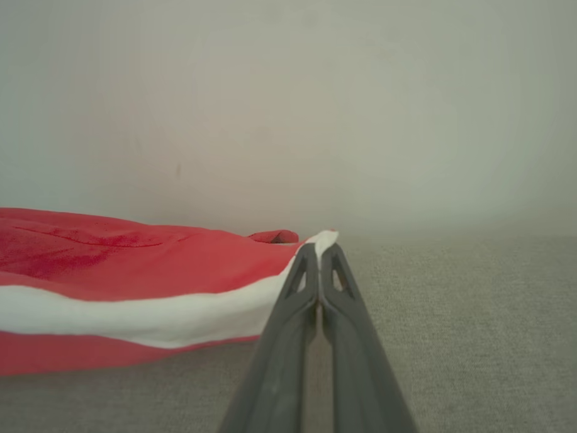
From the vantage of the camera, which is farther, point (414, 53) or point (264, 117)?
point (264, 117)

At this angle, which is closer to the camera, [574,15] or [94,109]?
[574,15]

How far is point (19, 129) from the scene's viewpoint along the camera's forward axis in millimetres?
395

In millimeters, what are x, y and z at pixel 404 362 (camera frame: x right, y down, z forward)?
(61, 77, 150)

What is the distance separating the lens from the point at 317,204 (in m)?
0.40

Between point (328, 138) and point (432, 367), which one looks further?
point (328, 138)

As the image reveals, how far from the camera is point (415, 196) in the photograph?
1.220ft

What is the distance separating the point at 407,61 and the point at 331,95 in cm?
7.9

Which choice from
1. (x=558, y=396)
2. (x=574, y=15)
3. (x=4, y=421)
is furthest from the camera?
(x=574, y=15)

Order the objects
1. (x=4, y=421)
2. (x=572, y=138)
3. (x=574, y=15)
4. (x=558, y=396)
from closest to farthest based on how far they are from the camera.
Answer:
(x=558, y=396) → (x=4, y=421) → (x=574, y=15) → (x=572, y=138)

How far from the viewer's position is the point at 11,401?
0.16 metres

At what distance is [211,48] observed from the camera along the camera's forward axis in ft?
1.04

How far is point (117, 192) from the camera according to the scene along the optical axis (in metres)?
0.43

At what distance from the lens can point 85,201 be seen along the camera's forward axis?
446 mm

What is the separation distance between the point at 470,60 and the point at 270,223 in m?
0.29

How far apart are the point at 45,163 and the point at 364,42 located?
0.40m

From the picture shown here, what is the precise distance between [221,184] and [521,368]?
1.163 feet

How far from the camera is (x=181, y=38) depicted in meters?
0.32

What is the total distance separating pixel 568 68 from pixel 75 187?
0.58m

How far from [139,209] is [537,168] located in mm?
505

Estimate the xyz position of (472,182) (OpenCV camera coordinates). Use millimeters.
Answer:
(222, -42, 349)

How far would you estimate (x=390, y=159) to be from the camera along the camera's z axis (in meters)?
0.35

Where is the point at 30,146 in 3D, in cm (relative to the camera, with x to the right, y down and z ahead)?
(-30.6, -8.2, 40.7)
